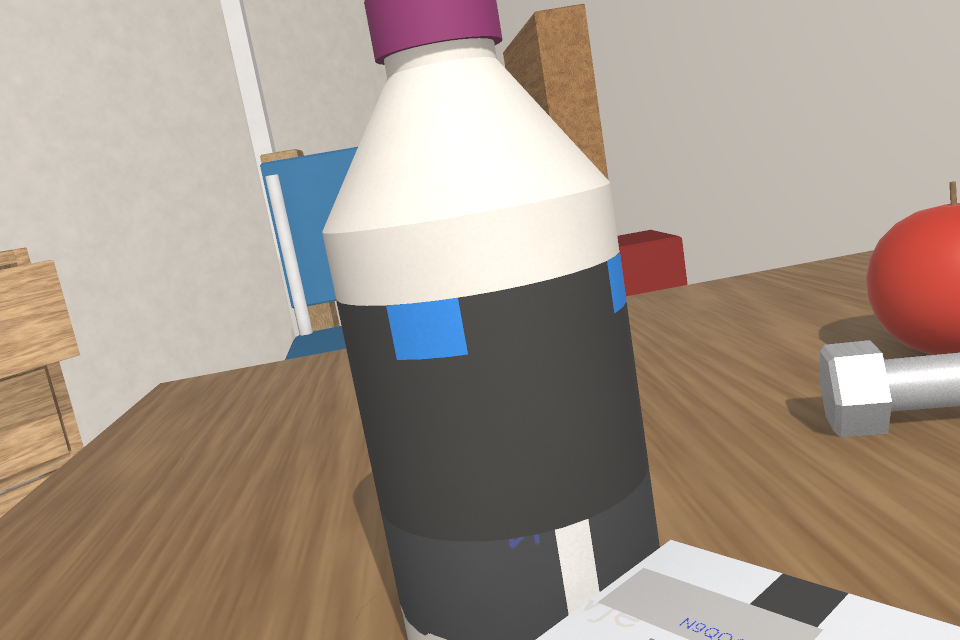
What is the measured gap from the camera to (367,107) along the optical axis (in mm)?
3474

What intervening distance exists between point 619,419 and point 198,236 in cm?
283.6

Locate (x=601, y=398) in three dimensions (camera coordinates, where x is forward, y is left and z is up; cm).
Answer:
(17.0, -2.7, -1.7)

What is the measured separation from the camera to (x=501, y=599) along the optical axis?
171 millimetres

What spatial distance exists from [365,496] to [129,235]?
256.1cm

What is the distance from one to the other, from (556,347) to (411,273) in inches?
1.33

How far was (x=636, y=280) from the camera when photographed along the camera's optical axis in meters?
1.40

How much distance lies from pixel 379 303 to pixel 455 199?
0.091 ft

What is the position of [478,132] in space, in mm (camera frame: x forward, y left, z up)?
(162, 0, 39)

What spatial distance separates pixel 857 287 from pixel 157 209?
257.2 cm

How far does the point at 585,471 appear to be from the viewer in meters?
0.17

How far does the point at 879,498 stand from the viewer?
242mm

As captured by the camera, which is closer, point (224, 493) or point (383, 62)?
point (383, 62)

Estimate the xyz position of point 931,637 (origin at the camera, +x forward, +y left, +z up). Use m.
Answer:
(0.135, -0.079, -0.055)

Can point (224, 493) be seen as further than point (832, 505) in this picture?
Yes

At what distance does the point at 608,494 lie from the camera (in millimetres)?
173

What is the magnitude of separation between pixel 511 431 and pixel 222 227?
2897mm

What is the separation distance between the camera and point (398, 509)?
0.589 ft

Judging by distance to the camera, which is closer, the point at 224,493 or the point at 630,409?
the point at 630,409

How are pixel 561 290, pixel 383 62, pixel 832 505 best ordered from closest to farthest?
pixel 561 290, pixel 383 62, pixel 832 505

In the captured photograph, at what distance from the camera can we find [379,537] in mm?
275

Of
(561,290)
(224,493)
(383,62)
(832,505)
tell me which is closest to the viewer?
(561,290)

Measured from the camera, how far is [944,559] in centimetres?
20.6
